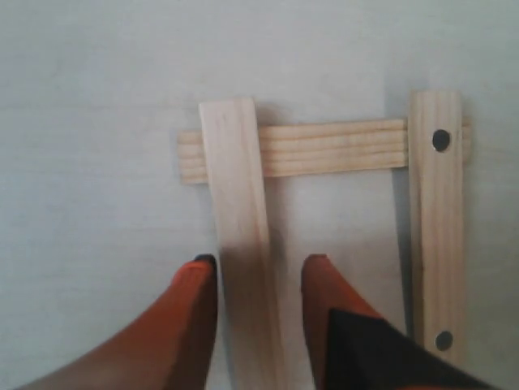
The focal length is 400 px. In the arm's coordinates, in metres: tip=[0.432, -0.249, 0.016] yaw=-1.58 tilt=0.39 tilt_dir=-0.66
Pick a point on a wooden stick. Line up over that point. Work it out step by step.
Wooden stick: pixel (229, 127)
Spot straight below the gripper: (264, 283)
Offset right in the picture ~ -0.010 m
Offset up in the picture ~ 0.047 m
Picture right, in the arm's axes = (cos(yaw), sin(yaw)) = (cos(-1.58), sin(-1.58)) = (-0.009, -1.000)
Picture up, in the arm's axes = (-sin(yaw), cos(yaw)) = (1.000, -0.009)
Move = offset right * picture right + offset up * picture up = -0.010 * (-0.009, -1.000) + 0.047 * (1.000, -0.009) = (0.047, 0.010) m
New position = tip + move = (0.432, -0.249) + (0.047, 0.010) = (0.479, -0.239) m
Length of the move = sqrt(0.047**2 + 0.010**2) = 0.048 m
Lined up before the move (within 0.02 m)? 0.048 >= 0.02, so no
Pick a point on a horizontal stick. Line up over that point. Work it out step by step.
Horizontal stick: pixel (296, 149)
Spot straight below the gripper: (264, 283)
Offset right in the picture ~ 0.013 m
Offset up in the picture ~ 0.040 m
Picture right, in the arm's axes = (cos(yaw), sin(yaw)) = (cos(-1.58), sin(-1.58)) = (-0.009, -1.000)
Picture up, in the arm's axes = (-sin(yaw), cos(yaw)) = (1.000, -0.009)
Move = offset right * picture right + offset up * picture up = 0.013 * (-0.009, -1.000) + 0.040 * (1.000, -0.009) = (0.040, -0.013) m
New position = tip + move = (0.432, -0.249) + (0.040, -0.013) = (0.472, -0.262) m
Length of the move = sqrt(0.040**2 + (-0.013)**2) = 0.042 m
Lined up before the move (within 0.02 m)? 0.042 >= 0.02, so no
